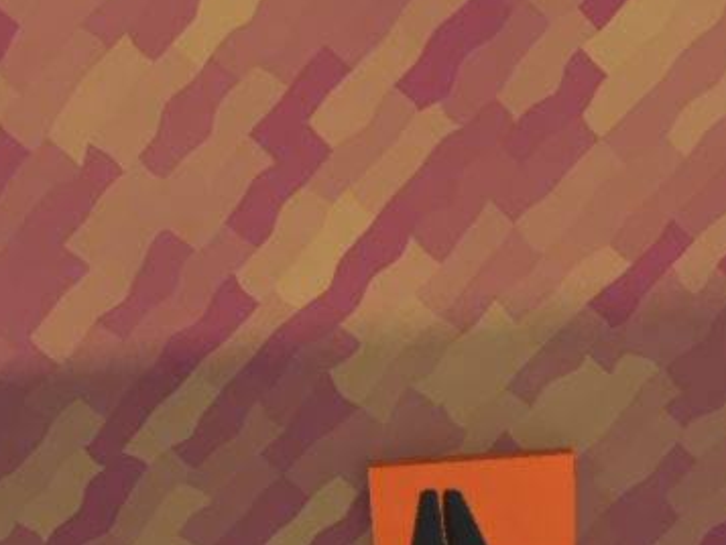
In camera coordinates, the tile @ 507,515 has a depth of 22.1 cm.
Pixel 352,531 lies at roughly 22.8 cm from the camera.
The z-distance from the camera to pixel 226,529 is 22.8 cm.
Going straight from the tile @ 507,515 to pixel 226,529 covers 7.9 cm.
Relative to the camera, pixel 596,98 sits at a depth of 20.2 cm.
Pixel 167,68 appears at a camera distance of 20.2 cm.
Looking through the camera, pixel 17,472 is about 22.5 cm away.
